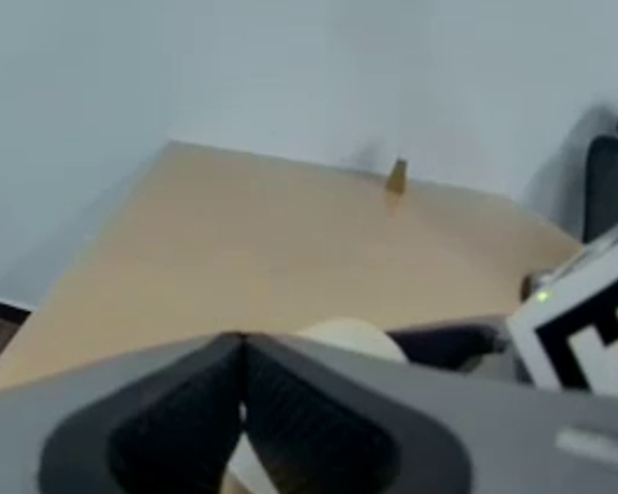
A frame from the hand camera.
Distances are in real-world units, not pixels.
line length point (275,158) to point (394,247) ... 37.5 centimetres
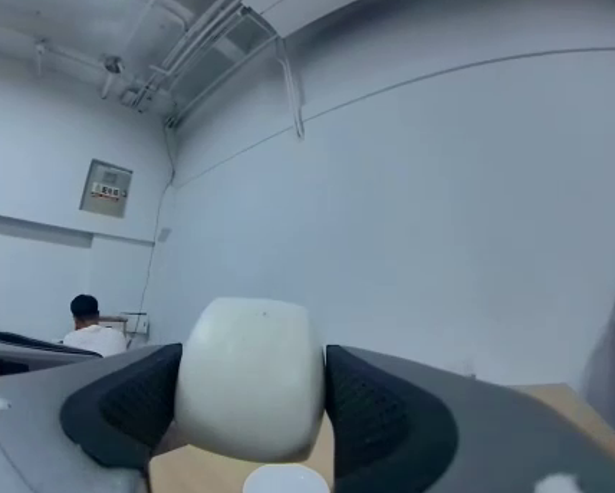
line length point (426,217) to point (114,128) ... 258.2 centimetres
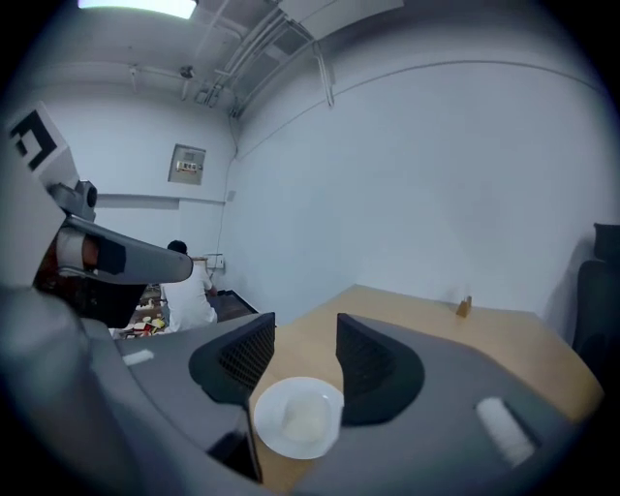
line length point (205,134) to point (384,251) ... 245.7 centimetres
